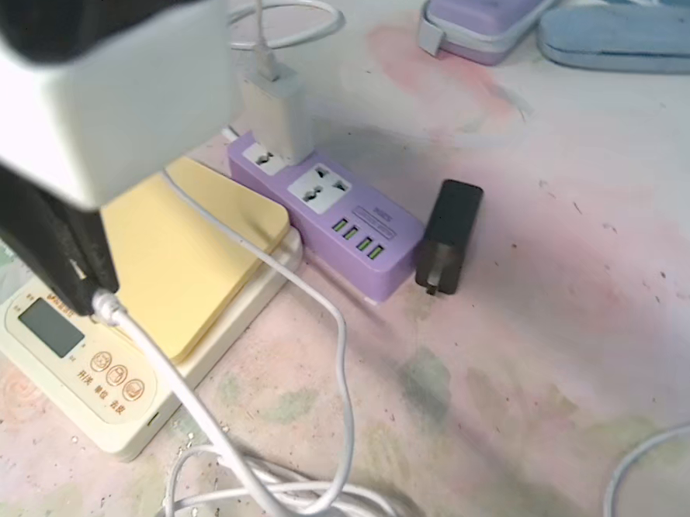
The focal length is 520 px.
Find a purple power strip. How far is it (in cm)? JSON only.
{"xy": [360, 231], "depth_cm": 34.3}
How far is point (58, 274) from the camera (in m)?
0.171
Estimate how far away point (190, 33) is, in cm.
6.8
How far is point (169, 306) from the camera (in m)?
0.317
